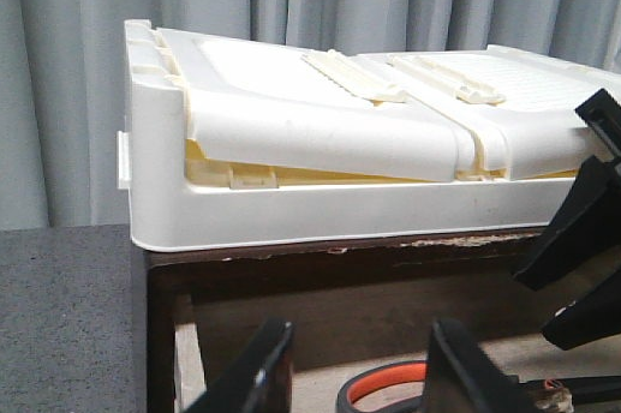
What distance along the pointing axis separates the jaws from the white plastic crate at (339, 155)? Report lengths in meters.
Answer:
0.16 meters
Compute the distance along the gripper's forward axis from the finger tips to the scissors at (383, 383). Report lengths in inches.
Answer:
6 inches
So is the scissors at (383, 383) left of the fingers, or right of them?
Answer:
Right
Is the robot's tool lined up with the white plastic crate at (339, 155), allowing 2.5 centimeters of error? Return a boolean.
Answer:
True
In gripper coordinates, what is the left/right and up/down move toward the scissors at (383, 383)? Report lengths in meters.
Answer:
Right by 0.01 meters / down by 0.13 meters
